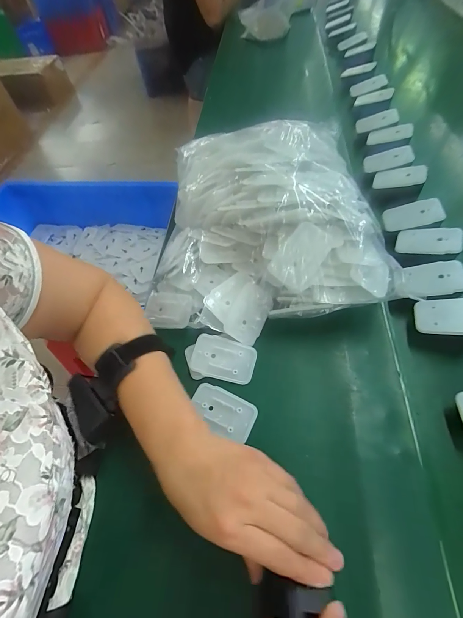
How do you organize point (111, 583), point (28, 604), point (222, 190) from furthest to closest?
1. point (222, 190)
2. point (111, 583)
3. point (28, 604)

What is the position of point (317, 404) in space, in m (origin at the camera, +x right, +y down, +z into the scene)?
(0.085, 0.095, 0.304)

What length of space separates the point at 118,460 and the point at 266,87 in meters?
1.05

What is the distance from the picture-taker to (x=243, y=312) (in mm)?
350

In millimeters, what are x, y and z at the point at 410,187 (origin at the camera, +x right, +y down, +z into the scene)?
(255, -174, 433)

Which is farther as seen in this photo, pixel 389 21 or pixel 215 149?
pixel 389 21

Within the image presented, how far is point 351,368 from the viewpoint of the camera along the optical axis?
0.32 m

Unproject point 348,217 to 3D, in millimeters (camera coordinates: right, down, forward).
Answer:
(122, -95, 315)

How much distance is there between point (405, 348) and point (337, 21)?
850mm

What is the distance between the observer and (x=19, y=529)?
6.22 inches

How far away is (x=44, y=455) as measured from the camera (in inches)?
6.76

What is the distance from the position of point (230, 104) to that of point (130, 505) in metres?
1.21

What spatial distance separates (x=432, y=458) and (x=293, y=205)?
27.5cm

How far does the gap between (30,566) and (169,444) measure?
107 mm

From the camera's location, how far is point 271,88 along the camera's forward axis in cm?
90.7

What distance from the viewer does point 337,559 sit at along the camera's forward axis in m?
0.23

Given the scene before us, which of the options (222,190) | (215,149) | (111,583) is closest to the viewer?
(111,583)

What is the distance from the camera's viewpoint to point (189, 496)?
22.3 cm

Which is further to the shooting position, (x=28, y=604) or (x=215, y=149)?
(x=215, y=149)

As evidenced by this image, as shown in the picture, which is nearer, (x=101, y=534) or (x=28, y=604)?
(x=28, y=604)

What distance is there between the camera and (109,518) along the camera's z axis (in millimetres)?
298

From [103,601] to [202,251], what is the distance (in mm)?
350

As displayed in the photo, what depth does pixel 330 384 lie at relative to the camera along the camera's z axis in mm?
311
